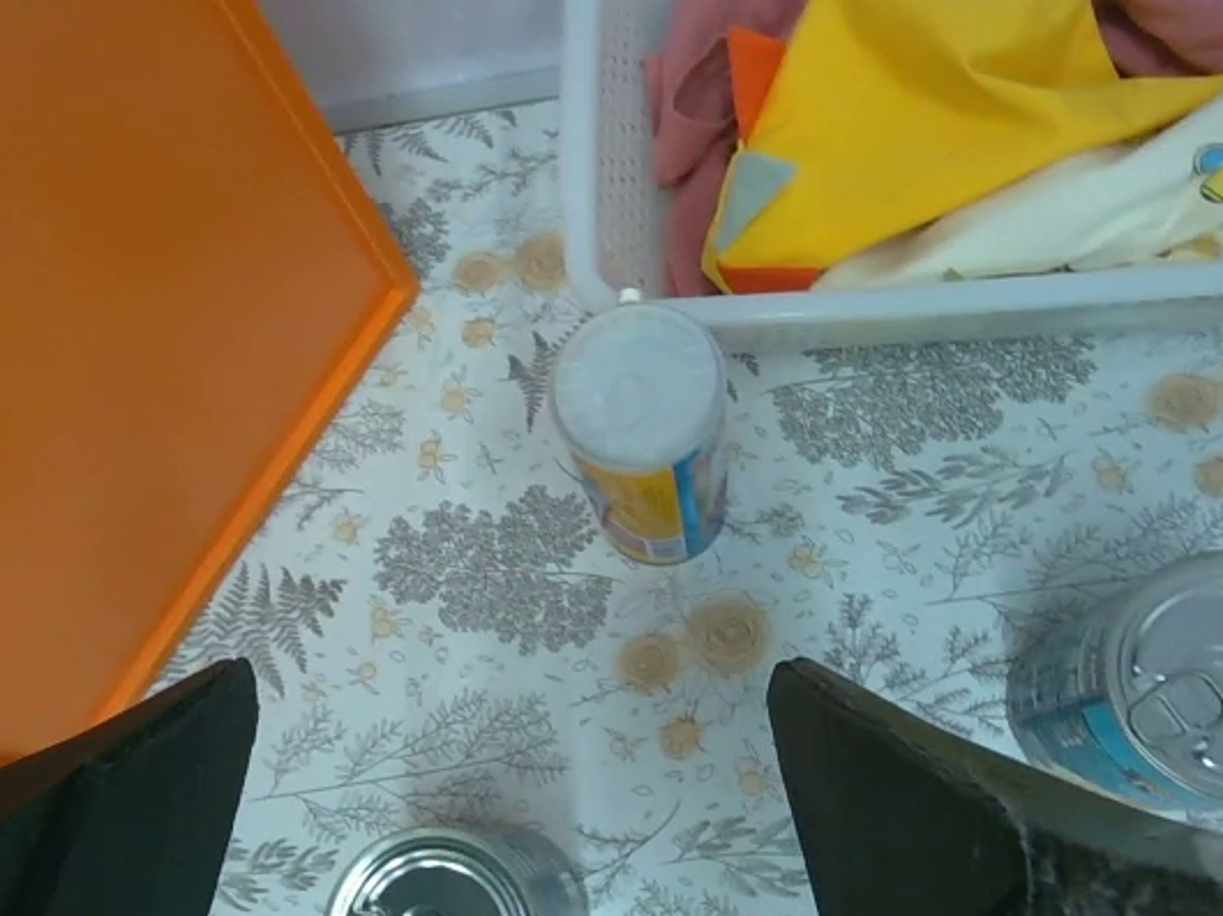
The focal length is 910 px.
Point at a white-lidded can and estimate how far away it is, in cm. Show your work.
Pixel: (638, 451)
Opposite edges: (562, 435), (726, 431)
Apparent span = √((726 − 562)² + (435 − 431)²) = 164 px
Real span ≈ 5.9 cm
Distance = focal length × real span ÷ apparent span = 910 × 5.9 ÷ 164 = 32.7 cm
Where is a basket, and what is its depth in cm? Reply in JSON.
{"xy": [584, 139], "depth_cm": 40.8}
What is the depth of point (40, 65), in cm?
29.1
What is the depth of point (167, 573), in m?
0.48
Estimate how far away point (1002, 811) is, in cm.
8.2
